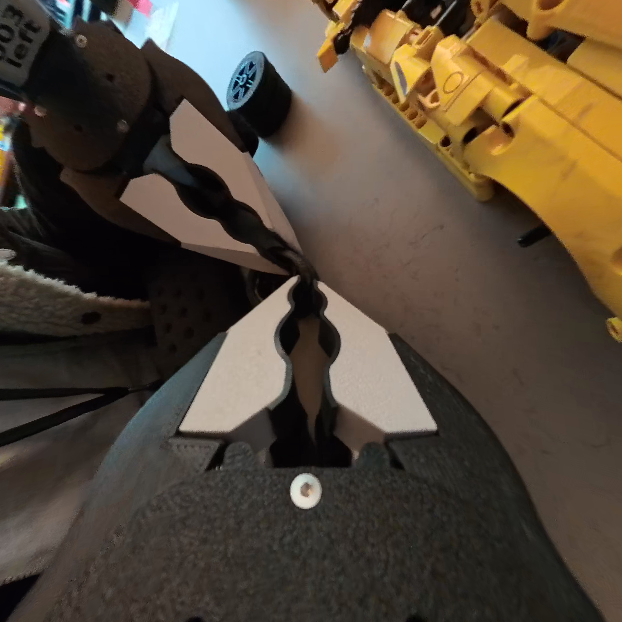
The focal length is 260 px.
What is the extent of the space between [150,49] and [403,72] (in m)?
0.131

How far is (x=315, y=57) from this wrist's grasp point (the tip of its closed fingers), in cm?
17.5

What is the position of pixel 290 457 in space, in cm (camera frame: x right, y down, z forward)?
(-1.1, 8.2, 14.6)

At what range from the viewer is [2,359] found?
0.740 feet

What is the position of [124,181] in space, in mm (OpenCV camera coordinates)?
(-104, -72, 146)

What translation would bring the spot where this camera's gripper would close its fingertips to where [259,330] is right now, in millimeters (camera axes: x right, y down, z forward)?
(-18, 22, -55)

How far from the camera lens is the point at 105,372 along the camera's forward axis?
0.281m

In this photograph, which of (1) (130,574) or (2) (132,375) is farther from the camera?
(2) (132,375)

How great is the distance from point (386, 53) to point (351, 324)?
0.380 feet

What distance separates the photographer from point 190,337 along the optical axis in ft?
0.668

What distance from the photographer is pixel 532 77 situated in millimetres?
72

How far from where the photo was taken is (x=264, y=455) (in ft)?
0.494

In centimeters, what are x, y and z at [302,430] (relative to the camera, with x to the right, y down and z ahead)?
(-0.5, 7.0, 15.4)

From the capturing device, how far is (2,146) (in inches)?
89.45

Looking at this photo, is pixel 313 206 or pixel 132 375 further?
pixel 132 375

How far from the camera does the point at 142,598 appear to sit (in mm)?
38

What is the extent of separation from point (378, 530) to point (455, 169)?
0.439ft

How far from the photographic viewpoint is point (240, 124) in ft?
0.579

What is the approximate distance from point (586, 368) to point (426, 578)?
0.323 ft

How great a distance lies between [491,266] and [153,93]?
7.41 inches

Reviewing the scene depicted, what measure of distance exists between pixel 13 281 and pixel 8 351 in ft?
0.231

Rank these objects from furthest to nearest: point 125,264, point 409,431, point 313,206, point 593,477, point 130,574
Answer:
point 125,264 > point 313,206 > point 593,477 > point 409,431 > point 130,574

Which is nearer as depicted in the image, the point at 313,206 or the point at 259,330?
the point at 259,330

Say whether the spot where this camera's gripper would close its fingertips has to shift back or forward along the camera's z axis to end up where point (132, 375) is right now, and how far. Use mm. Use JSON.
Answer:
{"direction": "forward", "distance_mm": 144}

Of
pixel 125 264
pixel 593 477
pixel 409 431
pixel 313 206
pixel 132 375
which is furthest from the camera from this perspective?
pixel 132 375

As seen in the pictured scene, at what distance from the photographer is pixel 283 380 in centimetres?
7.7

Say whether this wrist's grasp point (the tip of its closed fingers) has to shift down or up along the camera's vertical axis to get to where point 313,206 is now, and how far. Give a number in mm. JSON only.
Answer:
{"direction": "up", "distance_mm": 56}
